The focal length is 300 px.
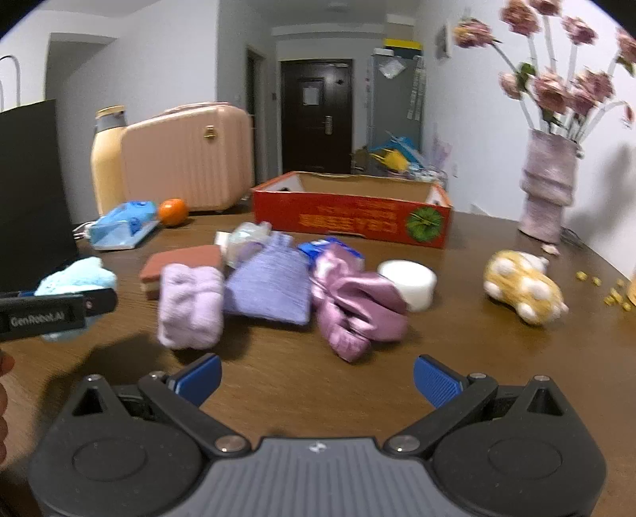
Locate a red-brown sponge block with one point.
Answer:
[183, 258]

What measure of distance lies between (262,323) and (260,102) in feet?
13.676

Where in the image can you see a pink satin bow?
(357, 306)

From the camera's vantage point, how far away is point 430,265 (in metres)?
0.392

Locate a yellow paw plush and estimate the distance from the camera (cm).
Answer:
(525, 288), 26.3 cm

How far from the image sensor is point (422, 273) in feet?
0.993

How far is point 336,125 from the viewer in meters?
4.242

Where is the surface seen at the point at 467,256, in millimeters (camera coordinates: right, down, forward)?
(232, -48, 421)

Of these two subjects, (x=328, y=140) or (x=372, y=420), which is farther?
(x=328, y=140)

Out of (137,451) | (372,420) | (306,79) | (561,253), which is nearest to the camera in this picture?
(137,451)

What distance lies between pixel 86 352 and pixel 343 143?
482.8cm

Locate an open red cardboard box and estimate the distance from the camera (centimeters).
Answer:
(354, 217), 45.4 centimeters

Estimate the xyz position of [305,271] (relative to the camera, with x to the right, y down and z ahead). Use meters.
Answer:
(-0.014, -0.017, 0.315)

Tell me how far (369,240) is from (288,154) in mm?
4659

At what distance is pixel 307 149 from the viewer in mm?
4486

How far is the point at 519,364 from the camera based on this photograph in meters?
0.221

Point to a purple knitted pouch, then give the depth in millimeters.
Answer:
(274, 284), 281 millimeters

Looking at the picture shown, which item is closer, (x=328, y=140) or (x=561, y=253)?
(x=561, y=253)

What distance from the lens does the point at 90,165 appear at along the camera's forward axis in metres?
2.648

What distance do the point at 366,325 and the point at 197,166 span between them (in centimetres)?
51.2

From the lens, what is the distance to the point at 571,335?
0.808 feet

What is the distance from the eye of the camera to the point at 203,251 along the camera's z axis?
349mm
